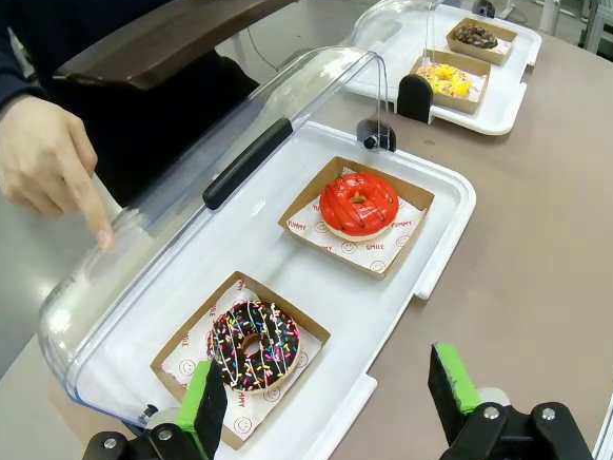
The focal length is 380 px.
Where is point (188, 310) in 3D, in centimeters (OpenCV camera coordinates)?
(-13.9, 9.4, 42.5)

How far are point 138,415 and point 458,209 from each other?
1.366 feet

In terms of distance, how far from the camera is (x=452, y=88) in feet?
1.846

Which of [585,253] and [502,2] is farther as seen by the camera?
[502,2]

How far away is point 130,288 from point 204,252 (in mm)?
231

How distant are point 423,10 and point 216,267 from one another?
1.463ft

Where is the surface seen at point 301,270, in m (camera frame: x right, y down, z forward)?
(-0.006, 0.046, 0.436)

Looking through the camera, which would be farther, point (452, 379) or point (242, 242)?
point (242, 242)

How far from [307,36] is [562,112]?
89.92 inches

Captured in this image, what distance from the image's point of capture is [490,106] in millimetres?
566

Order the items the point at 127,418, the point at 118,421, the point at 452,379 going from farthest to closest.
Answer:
1. the point at 118,421
2. the point at 127,418
3. the point at 452,379

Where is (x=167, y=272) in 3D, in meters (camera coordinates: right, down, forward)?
(-0.176, 0.053, 0.460)

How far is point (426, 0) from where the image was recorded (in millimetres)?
460

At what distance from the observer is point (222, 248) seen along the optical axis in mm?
470

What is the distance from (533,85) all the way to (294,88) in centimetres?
53.8

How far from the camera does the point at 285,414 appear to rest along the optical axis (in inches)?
13.42

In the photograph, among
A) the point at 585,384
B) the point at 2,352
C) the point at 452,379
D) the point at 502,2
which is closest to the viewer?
the point at 452,379

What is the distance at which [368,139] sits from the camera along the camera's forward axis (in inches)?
18.99

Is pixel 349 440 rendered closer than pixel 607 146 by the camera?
Yes

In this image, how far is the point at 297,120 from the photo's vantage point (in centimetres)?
30.3

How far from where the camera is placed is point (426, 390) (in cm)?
34.4

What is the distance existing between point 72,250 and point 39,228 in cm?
42.1

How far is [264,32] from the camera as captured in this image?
2.561 meters
